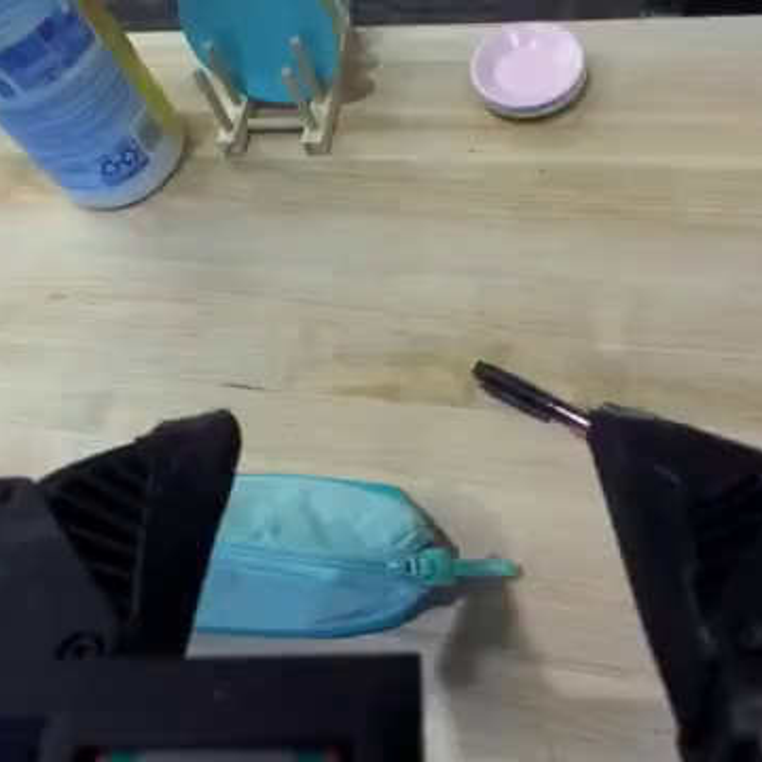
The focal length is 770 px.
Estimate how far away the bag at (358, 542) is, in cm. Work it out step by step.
Physical size ~ 7.7 cm
Edge pixels: (354, 634), (362, 484)
Size in the image = sqrt((362 - 354)**2 + (634 - 484)**2) = 150 px
Distance from the camera = focal length * physical size / size in the image = 770 * 7.7 / 150 = 39.5 cm
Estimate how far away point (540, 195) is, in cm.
51.9
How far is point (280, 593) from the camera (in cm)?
37.8
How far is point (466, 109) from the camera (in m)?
0.562
